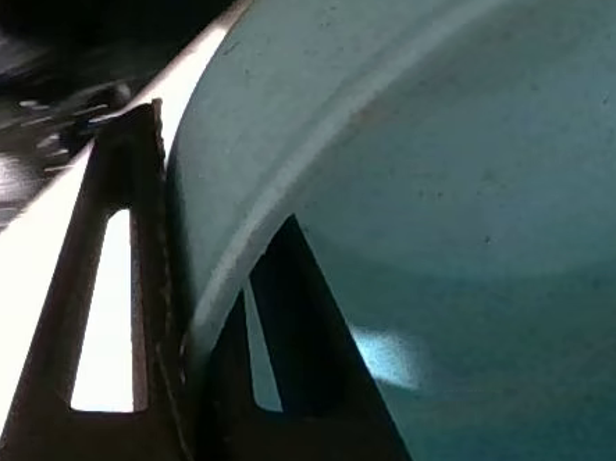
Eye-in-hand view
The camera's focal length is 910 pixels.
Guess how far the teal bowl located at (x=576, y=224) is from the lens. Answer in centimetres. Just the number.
17.4
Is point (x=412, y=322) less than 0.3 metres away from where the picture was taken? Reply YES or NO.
YES
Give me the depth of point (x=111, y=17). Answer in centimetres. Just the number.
18.8
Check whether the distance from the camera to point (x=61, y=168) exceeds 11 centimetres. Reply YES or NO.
YES
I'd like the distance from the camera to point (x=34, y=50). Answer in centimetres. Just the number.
18.7
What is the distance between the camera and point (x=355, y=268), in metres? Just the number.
0.170
